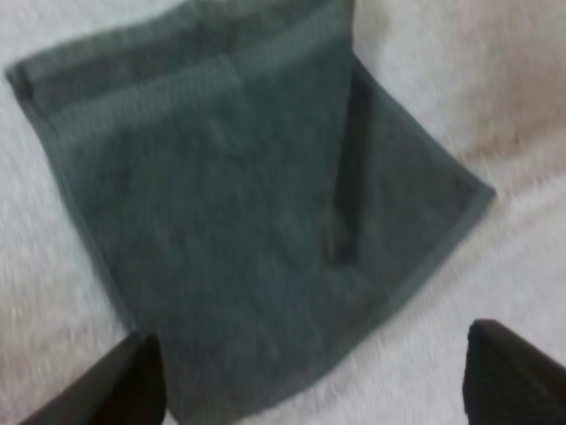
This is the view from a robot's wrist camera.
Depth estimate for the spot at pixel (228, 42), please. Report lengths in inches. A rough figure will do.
16 in
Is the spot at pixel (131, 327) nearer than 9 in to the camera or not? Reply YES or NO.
NO
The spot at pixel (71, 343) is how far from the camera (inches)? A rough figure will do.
13 in
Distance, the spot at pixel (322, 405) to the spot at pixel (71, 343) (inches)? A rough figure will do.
6 in
